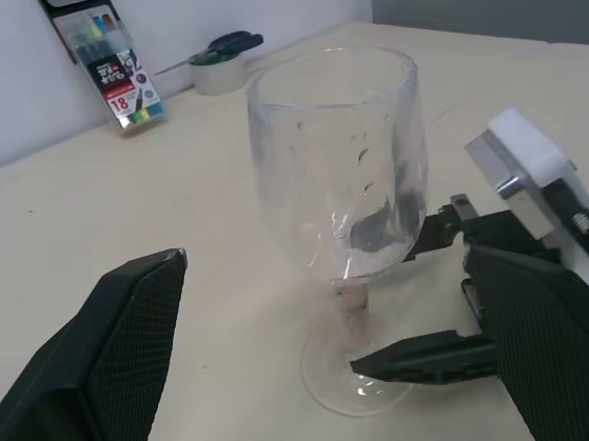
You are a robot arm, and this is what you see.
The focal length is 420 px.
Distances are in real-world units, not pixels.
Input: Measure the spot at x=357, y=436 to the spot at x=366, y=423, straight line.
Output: 0.8 cm
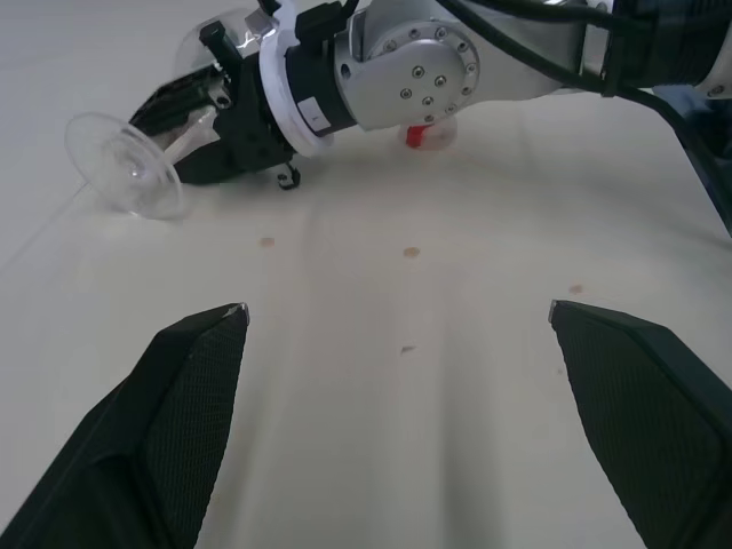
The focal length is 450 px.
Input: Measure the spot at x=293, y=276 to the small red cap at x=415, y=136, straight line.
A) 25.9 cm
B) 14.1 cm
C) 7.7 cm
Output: B
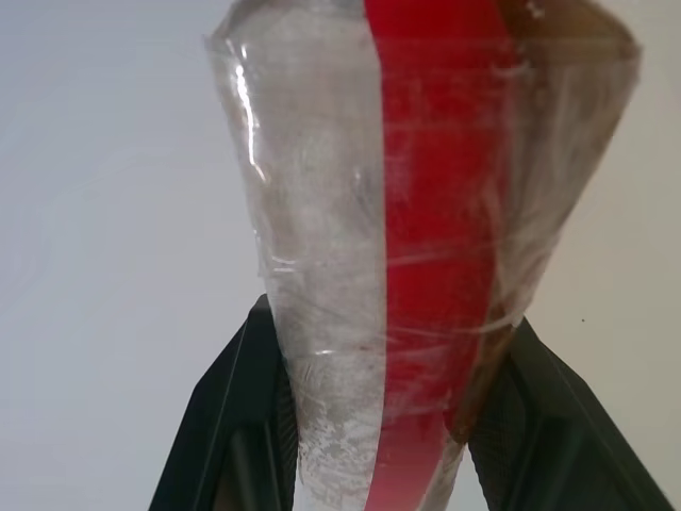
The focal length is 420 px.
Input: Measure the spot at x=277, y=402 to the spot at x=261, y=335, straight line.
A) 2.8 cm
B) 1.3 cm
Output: B
